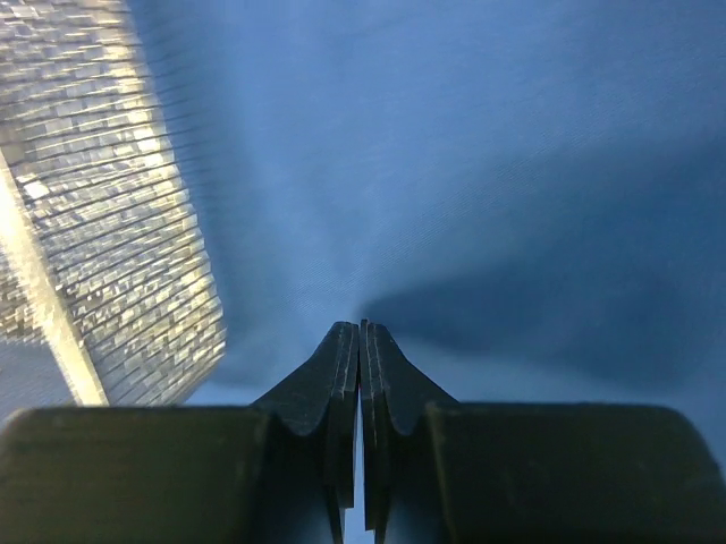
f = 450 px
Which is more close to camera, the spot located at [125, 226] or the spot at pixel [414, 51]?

the spot at pixel [414, 51]

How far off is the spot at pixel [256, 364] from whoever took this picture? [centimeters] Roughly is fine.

about 19 centimeters

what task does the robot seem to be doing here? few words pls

Unclear, maybe approaching the ribbed object

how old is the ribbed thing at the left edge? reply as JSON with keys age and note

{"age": null, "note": "can't tell age from the photo"}

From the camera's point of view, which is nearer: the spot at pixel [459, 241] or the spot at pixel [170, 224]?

the spot at pixel [459, 241]

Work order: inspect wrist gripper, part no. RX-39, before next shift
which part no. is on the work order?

The work order lists part no. RX-39.

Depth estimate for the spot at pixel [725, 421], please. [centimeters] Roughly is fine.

about 12 centimeters

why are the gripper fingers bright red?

They're black, not red.

